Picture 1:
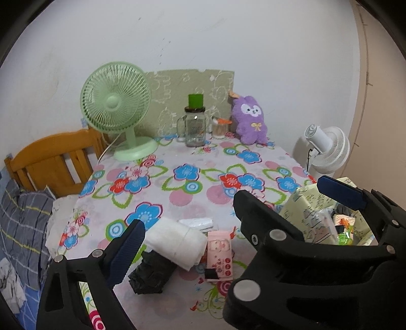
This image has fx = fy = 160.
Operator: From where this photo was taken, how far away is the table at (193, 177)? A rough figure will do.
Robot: The table at (193, 177) lies at roughly 16 inches from the camera.
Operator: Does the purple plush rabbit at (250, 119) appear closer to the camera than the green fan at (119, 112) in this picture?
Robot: No.
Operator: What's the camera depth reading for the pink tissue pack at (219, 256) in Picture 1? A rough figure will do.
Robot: The picture puts the pink tissue pack at (219, 256) in Picture 1 at a depth of 9 inches.
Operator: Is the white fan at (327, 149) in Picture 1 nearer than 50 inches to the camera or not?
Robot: Yes.
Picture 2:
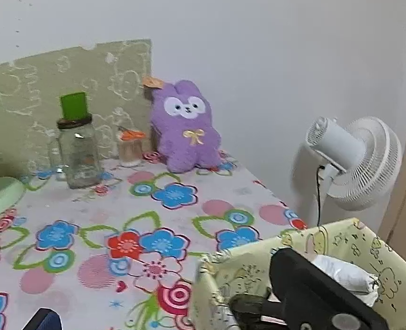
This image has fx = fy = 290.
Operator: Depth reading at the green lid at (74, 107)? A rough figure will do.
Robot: The green lid at (74, 107) sits 20 inches from the camera.
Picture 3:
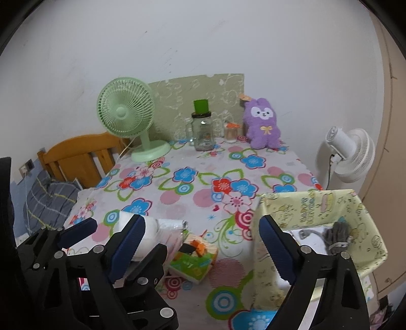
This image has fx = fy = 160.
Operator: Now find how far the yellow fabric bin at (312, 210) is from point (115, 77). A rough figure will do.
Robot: Straight-line distance, point (115, 77) to the yellow fabric bin at (312, 210): 33 inches.
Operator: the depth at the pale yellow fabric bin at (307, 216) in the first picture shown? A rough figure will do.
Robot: Relative to the camera, the pale yellow fabric bin at (307, 216) in the first picture shown sits at a depth of 7 inches.
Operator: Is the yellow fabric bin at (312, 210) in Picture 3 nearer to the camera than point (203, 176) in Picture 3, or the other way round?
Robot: The nearer to the camera, of point (203, 176) in Picture 3 and the yellow fabric bin at (312, 210) in Picture 3, is the yellow fabric bin at (312, 210) in Picture 3.
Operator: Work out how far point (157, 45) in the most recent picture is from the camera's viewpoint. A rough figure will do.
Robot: The range from the camera to point (157, 45) in the most recent picture is 19 inches.
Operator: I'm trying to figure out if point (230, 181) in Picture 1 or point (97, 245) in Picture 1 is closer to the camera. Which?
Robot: Comparing how far point (230, 181) in Picture 1 and point (97, 245) in Picture 1 are from the camera, the nearer is point (97, 245) in Picture 1.
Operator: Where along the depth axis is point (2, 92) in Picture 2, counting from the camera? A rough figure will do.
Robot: From the lens, point (2, 92) in Picture 2 is about 21 inches away.
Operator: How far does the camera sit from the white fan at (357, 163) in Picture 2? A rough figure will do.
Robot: The white fan at (357, 163) in Picture 2 sits 29 inches from the camera.
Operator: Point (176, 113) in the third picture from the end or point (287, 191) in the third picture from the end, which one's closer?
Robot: Point (287, 191) in the third picture from the end and point (176, 113) in the third picture from the end differ in depth, and the closer of them is point (287, 191) in the third picture from the end.
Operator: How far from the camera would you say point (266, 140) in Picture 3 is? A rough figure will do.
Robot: The distance from the camera to point (266, 140) in Picture 3 comes out to 21 inches.
